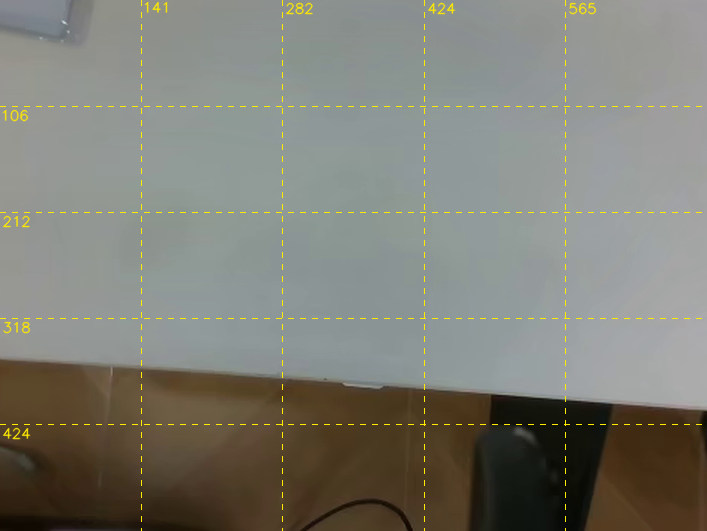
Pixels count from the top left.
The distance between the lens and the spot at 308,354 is 40.2 cm.
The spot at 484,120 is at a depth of 42.2 cm.
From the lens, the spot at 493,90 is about 42.4 cm away.
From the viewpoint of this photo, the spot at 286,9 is 41.6 cm away.
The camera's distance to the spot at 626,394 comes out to 41.9 cm.
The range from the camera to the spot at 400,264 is 40.9 cm.
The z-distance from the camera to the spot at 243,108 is 40.8 cm.
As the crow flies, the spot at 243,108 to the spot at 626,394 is 21.7 cm.
